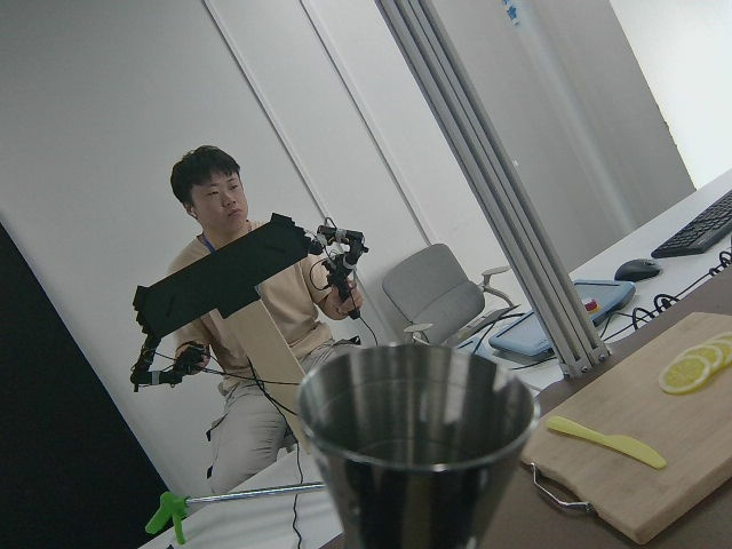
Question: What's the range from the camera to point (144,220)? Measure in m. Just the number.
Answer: 2.387

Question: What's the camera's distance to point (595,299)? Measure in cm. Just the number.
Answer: 119.5

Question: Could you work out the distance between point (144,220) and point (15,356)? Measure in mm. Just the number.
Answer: 765

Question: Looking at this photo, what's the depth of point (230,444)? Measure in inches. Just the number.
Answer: 58.4

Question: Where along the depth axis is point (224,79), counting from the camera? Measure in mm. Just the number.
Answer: 2479

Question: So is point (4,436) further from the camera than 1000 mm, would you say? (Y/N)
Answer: Y

